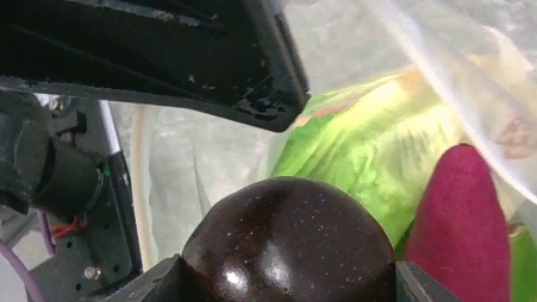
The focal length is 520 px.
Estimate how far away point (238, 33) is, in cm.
11.5
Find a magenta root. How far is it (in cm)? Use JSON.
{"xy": [459, 230], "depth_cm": 17.8}
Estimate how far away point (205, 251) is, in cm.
13.2
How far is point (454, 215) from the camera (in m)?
0.18
